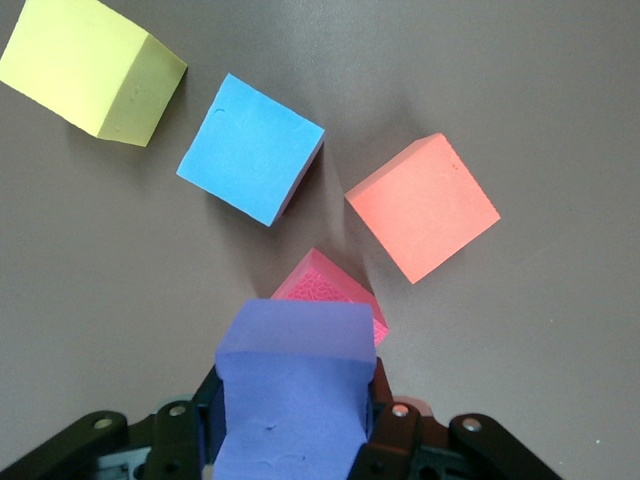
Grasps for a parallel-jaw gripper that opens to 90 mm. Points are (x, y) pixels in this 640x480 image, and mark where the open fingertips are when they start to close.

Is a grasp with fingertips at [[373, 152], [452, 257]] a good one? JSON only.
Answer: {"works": true}

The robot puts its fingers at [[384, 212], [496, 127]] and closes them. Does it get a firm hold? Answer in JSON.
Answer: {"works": false, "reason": "finger_hits_object"}

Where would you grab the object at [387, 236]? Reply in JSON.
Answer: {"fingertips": [[360, 246], [469, 164]]}

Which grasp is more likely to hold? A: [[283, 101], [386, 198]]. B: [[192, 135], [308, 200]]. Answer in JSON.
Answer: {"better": "B", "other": "finger_hits_object"}

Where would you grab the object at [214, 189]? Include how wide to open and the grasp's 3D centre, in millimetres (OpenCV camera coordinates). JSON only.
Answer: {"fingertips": [[229, 216], [283, 89]], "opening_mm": 84, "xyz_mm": [-41, -55, 238]}

